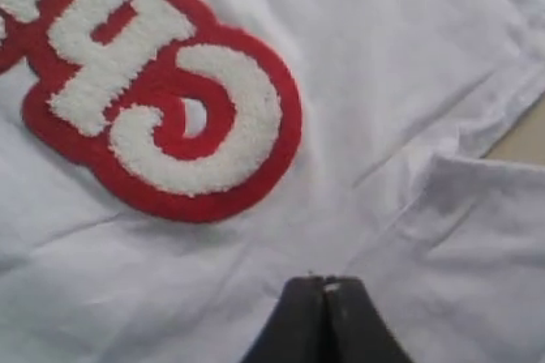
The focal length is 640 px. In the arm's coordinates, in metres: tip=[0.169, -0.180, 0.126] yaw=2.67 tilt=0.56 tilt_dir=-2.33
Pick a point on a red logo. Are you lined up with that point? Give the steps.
Red logo: at (129, 80)
Spot straight below the gripper: (260, 296)
Error right in the image ~ -0.055 m
Error up in the image ~ 0.086 m
Image right, in the arm's axes = (cos(yaw), sin(yaw)) = (cos(2.67), sin(2.67)) = (-0.891, 0.454)
Image up, in the arm's axes = (-sin(yaw), cos(yaw)) = (-0.454, -0.891)
Move = error right * image right + error up * image up = -0.055 * (-0.891, 0.454) + 0.086 * (-0.454, -0.891) = (0.010, -0.102) m
Goal = tip + move = (0.169, -0.180) + (0.010, -0.102) = (0.179, -0.282) m
Distance to move = sqrt(0.010**2 + (-0.102)**2) = 0.102 m
Lined up (within 0.02 m)? 0.102 >= 0.02, so no
